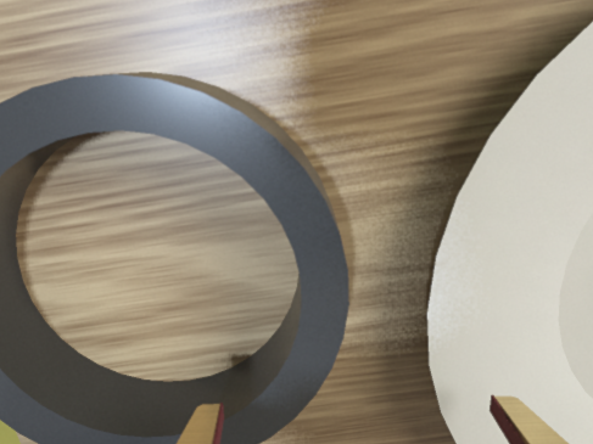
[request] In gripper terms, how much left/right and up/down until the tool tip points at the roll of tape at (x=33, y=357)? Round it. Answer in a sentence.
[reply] The gripper is lined up with the roll of tape once it moves 0.08 m left and 0.01 m up.
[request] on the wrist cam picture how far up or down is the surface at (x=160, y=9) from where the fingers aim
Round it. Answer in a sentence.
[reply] In the wrist view, the vertical jog that puts the tool tip in line with the surface at (x=160, y=9) is 0.09 m up.
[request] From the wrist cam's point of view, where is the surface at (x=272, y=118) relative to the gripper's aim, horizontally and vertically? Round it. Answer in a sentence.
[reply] Getting the TCP in line with the surface at (x=272, y=118) takes 0.02 m left and 0.06 m up.
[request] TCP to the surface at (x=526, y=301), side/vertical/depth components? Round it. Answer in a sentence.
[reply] In the tool frame, the surface at (x=526, y=301) is offset from the fingertips by 0.05 m right, 0.02 m up and 0.02 m forward.
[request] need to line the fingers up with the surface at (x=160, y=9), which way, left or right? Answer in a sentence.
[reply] Aligning the TCP with the surface at (x=160, y=9) requires a shift to the left.
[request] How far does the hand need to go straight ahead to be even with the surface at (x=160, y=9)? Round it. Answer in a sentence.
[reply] Looking down the gripper's axis, the fingertips are behind the surface at (x=160, y=9) by 0.03 m.
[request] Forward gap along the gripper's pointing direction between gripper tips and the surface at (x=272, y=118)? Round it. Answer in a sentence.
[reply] The approach depth from the fingertips to the surface at (x=272, y=118) is about 0.03 m.
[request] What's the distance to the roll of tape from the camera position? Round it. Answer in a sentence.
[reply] From the viewpoint of this photo, the roll of tape is 0.13 m away.
